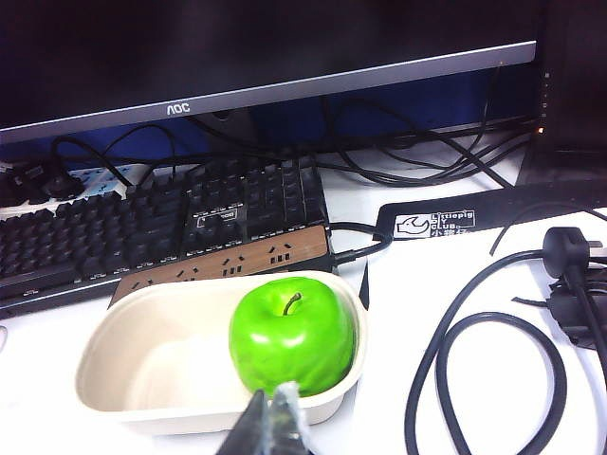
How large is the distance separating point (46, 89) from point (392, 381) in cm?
40.9

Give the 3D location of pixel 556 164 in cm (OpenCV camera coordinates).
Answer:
(24.2, -6.0, 42.4)

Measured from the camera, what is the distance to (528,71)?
0.496 metres

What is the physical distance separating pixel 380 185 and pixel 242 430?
425mm

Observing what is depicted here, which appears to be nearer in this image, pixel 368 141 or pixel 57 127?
pixel 57 127

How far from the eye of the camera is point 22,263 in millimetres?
437

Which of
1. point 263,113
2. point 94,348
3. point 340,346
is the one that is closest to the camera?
point 340,346

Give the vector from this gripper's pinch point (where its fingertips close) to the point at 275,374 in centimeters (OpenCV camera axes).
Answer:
(-1.0, 4.9, 15.4)

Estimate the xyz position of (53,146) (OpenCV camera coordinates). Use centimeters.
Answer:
(-30.4, -9.5, 51.6)

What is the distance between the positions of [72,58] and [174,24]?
107 millimetres

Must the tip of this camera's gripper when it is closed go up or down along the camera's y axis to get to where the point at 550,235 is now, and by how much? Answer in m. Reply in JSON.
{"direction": "up", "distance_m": 0.030}

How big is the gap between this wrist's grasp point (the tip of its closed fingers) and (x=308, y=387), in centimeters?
16.7

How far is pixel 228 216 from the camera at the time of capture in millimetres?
433

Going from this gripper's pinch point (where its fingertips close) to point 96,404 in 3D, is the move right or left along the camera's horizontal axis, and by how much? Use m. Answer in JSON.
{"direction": "left", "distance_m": 0.121}

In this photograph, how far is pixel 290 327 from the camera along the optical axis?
0.829 feet

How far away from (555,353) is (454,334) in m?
0.062

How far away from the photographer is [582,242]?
0.290 metres

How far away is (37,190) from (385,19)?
469 mm

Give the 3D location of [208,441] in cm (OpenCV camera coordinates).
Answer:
(-6.6, 14.2, 28.6)

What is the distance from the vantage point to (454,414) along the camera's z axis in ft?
0.856

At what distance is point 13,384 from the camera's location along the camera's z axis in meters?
0.361

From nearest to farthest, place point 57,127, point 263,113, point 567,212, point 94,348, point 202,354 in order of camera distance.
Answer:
point 94,348
point 202,354
point 567,212
point 57,127
point 263,113

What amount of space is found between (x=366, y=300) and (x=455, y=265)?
0.264 ft

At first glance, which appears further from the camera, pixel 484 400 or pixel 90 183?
pixel 90 183

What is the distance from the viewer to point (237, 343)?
26.2 cm

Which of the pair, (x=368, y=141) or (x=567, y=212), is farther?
(x=368, y=141)

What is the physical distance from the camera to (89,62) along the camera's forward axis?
396 mm
